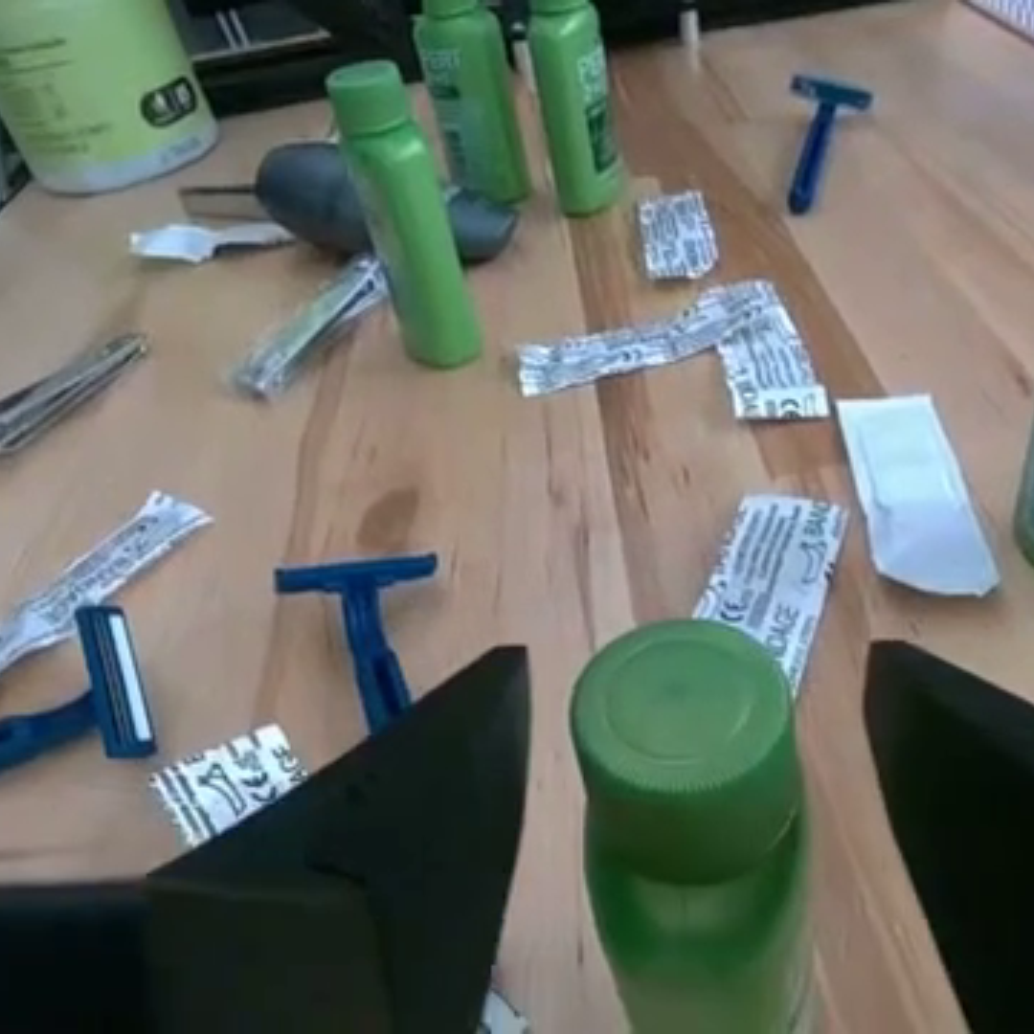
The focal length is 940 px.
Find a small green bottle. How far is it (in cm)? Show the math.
Pixel: (386, 145)
Opposite edges: (361, 64), (452, 367)
Span in pixels = sqrt((452 - 361)**2 + (367 - 64)**2) = 316 px
True span ~ 10.0 cm
Depth = focal length * true span / span in pixels = 940 * 10.0 / 316 = 29.7 cm
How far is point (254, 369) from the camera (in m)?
0.34
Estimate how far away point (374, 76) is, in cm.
27.9
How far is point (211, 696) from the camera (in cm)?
23.1
